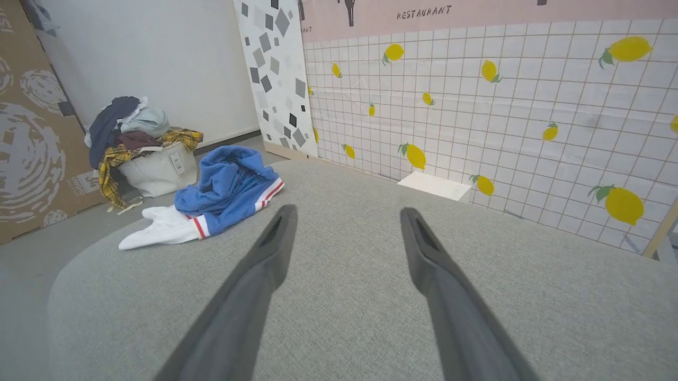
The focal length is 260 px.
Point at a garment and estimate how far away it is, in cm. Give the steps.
Location: (104, 133)
Opposite edges: (89, 162), (124, 96)
Apparent size = √((124 − 89)² + (162 − 96)²) = 75 px
Real size ≈ 36.3 cm
Distance = focal length × real size / apparent size = 260 × 36.3 / 75 = 125.8 cm
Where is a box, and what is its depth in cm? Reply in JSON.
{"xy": [48, 176], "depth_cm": 122.0}
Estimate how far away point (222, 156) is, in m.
0.417
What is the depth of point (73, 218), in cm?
133.1
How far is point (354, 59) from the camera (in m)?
1.010
